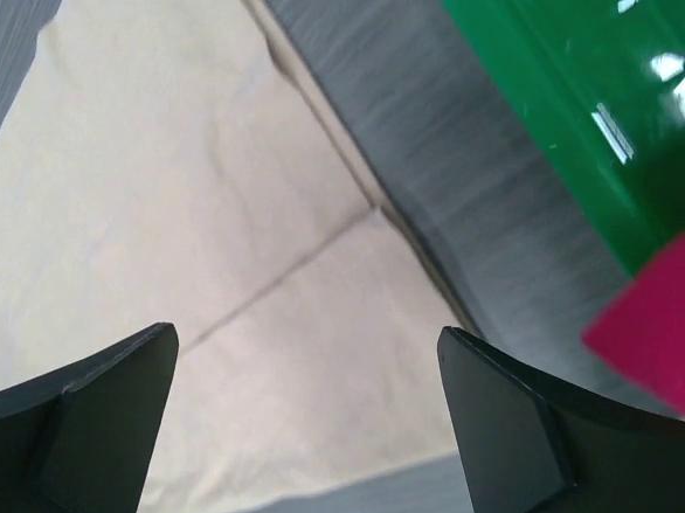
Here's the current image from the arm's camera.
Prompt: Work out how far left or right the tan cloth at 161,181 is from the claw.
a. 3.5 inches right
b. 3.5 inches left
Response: b

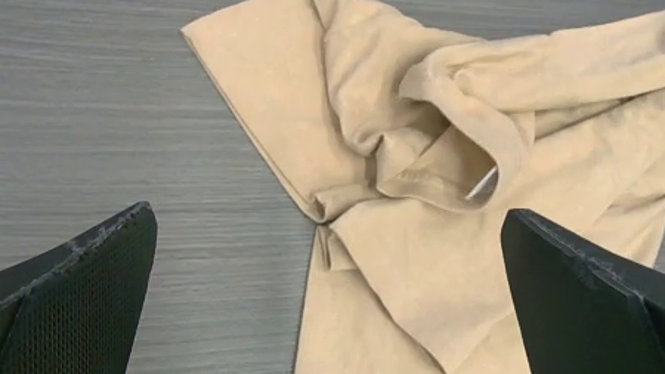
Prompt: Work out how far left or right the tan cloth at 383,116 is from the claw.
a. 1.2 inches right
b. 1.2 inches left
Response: a

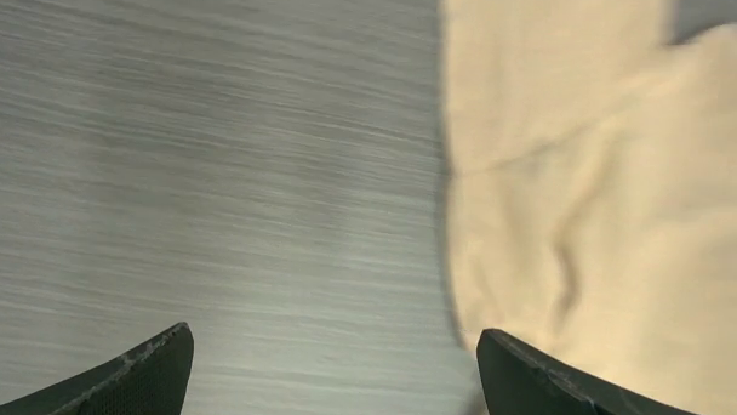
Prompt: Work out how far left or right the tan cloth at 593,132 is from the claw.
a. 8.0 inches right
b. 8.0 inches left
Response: a

